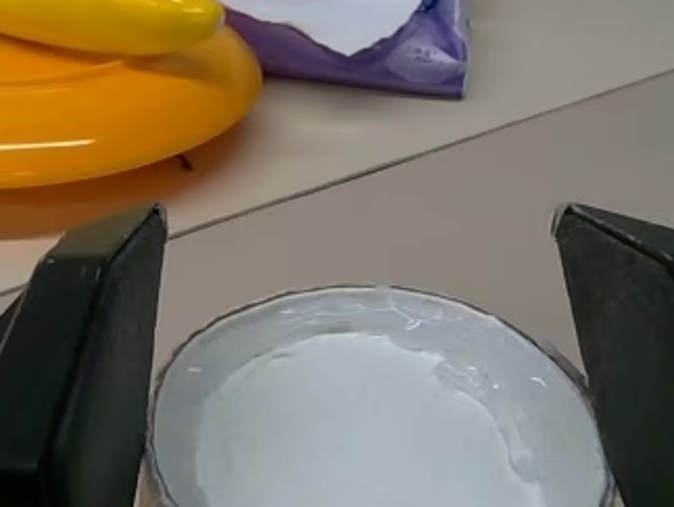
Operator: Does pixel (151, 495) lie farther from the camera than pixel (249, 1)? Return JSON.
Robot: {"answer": false}
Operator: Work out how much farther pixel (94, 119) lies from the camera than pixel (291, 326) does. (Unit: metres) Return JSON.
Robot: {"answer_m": 0.157}
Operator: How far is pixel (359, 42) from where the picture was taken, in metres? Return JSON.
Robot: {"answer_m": 0.335}
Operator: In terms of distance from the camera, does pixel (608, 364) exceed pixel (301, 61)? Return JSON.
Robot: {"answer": false}
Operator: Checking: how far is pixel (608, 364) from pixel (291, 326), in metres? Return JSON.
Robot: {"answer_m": 0.038}
